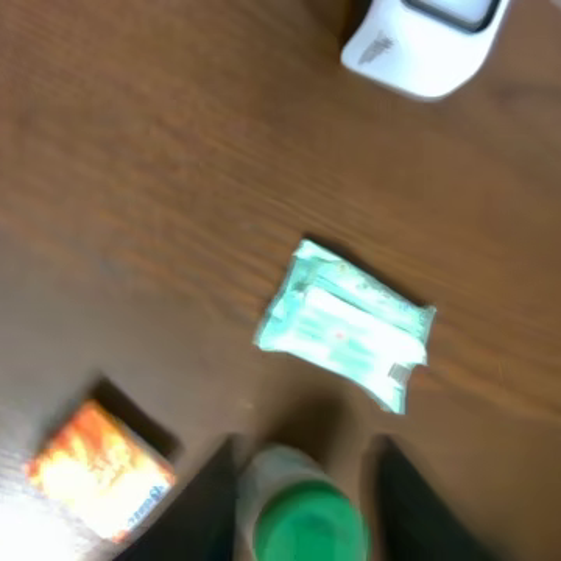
Reading the image from its top edge downward, does the small orange packet @ <97, 469> come before the pale green packet @ <342, 321>? no
Moving from the pale green packet @ <342, 321> to the small orange packet @ <97, 469>, does the horizontal pixel coordinate increase? no
Would denying that the small orange packet @ <97, 469> is to the right of the pale green packet @ <342, 321> be a mistake? no
